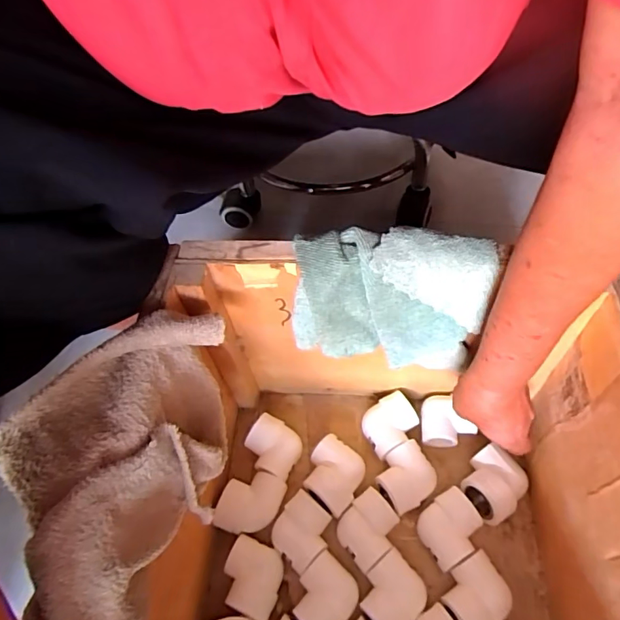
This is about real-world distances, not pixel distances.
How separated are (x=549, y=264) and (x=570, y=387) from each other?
17.0 centimetres

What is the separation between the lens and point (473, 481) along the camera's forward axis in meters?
0.461

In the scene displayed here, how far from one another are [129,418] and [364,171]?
2.100 ft

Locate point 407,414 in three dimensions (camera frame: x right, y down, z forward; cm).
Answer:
(10.4, 11.1, 51.1)

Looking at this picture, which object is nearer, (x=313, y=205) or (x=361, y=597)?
(x=361, y=597)

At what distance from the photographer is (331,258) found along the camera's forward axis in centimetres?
34.1

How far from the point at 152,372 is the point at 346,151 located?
0.612 metres

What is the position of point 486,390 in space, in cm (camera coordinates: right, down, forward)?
(13.4, 6.1, 36.5)

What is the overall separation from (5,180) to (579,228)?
256 millimetres

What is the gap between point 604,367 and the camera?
331mm

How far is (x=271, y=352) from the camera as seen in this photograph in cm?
48.1

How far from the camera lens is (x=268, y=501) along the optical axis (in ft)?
1.583

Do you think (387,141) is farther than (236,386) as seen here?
Yes

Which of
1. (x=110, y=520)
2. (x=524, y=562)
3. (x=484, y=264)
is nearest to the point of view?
(x=110, y=520)

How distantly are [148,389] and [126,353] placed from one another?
2.8 cm

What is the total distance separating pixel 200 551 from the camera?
444 millimetres

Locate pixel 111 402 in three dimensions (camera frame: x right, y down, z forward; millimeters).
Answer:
(-124, 57, 303)

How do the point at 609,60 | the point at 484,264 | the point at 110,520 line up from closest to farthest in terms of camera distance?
the point at 609,60 → the point at 110,520 → the point at 484,264

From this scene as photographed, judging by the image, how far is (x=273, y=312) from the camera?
41.4 centimetres

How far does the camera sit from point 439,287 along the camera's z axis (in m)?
0.350

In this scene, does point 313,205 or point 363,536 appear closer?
point 363,536

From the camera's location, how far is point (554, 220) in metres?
0.246

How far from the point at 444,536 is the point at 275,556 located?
0.521 feet
